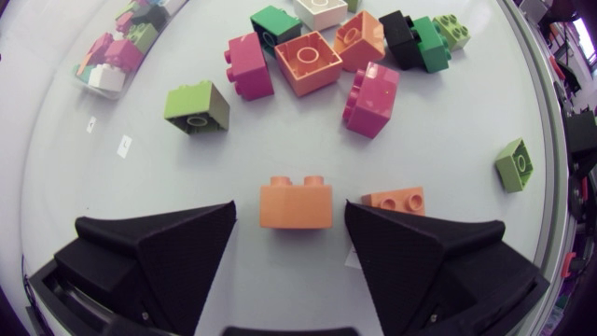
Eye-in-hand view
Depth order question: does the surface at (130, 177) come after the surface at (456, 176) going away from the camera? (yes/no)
yes

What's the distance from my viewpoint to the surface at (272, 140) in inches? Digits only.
5.1

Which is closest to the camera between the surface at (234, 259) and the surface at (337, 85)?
surface at (234, 259)

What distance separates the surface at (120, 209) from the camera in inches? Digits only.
5.1

